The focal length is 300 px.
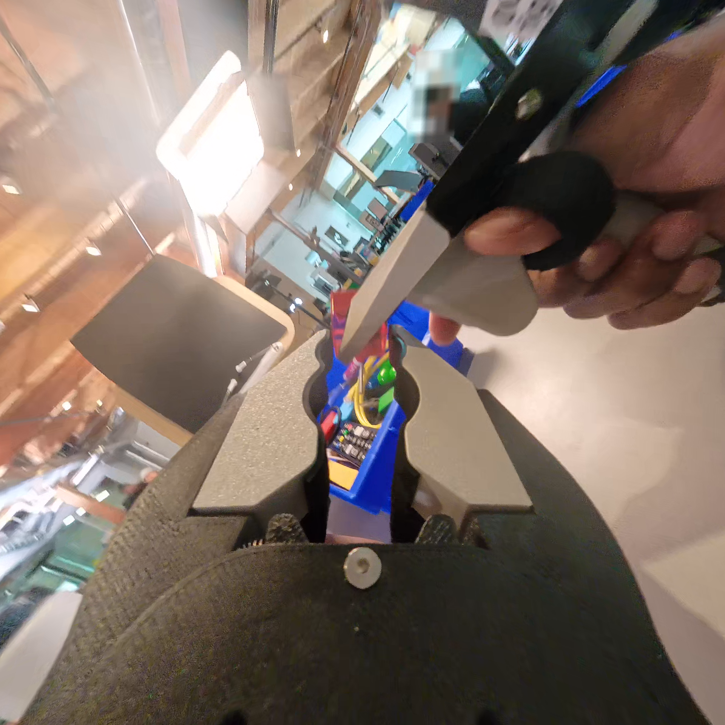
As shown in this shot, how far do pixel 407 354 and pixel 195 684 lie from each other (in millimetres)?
92

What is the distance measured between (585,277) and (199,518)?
0.16m

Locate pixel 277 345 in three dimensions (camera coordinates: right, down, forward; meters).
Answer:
(-0.180, -0.035, 0.642)

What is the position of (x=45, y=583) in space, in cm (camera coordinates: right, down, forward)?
(-467.0, 326.6, 448.6)

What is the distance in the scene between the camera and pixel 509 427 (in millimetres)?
81

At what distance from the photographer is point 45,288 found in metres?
3.41

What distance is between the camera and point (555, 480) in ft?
0.22

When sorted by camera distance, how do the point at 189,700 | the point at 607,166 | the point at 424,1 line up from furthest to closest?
the point at 424,1
the point at 607,166
the point at 189,700

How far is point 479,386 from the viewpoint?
0.27 metres

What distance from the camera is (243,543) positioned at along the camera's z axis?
5.9cm

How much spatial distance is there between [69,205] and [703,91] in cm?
413.7

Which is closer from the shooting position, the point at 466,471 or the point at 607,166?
the point at 466,471

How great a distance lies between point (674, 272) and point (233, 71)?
66.5 centimetres

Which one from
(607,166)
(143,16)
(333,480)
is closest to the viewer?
(607,166)

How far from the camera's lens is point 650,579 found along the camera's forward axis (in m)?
0.12

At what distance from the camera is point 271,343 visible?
652 millimetres

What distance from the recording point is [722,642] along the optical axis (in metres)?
0.09

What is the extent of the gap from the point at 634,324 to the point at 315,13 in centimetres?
594.1

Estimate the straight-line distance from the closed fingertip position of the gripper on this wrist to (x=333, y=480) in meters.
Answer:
0.25

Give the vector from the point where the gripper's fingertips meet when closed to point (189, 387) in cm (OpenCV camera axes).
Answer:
(-35.3, 6.8, 46.6)

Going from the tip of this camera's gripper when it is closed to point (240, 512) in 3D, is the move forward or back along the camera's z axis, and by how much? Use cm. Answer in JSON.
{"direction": "back", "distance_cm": 9.0}

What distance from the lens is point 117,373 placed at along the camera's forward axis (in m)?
0.62

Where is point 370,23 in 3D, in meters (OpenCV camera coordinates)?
(0.122, -5.341, 4.789)

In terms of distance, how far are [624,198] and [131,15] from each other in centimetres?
272.8

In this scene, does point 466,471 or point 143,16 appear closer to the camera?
point 466,471

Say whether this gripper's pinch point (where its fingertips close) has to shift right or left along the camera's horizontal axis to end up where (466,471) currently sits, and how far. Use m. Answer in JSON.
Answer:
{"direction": "right", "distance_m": 0.023}

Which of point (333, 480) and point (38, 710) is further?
point (333, 480)
